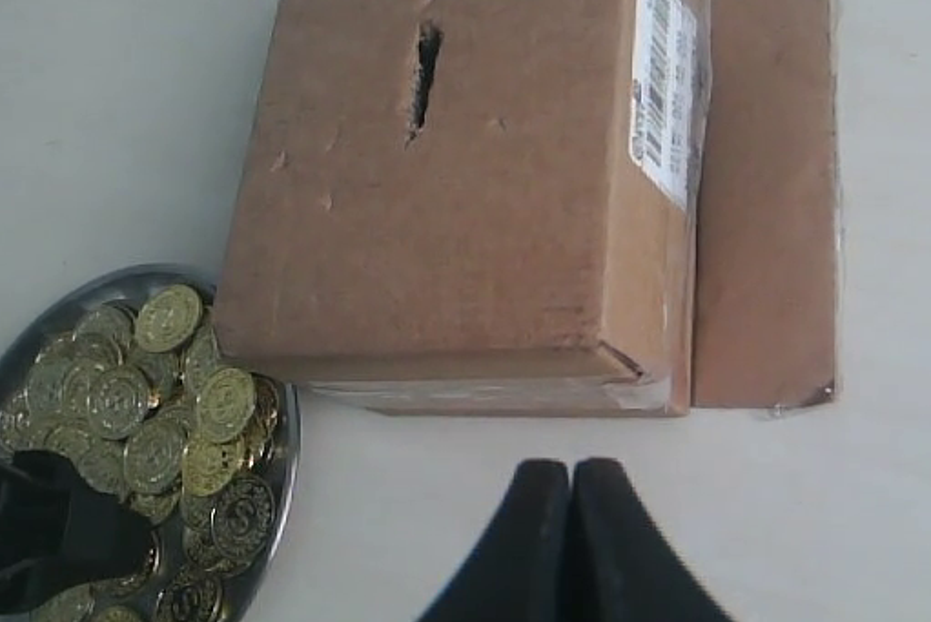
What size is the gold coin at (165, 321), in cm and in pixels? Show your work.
Physical size ≈ 3.4 cm
Edge pixels: (142, 345), (194, 292)
Size in the image = √((194 − 142)² + (345 − 292)²) = 74 px
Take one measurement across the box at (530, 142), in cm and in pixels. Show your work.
Physical size ≈ 15.3 cm
Edge pixels: (252, 137), (700, 146)
Size in the image = √((700 − 252)² + (146 − 137)²) = 448 px
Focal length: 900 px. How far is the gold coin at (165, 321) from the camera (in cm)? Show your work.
Distance from the camera = focal length × physical size / size in the image = 900 × 3.4 / 74 = 41.4 cm
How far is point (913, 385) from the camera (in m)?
0.305
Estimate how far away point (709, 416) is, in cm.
32.5
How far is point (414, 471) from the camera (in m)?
0.360
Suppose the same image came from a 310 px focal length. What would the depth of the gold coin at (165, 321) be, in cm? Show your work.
Distance from the camera = focal length × physical size / size in the image = 310 × 3.4 / 74 = 14.2 cm
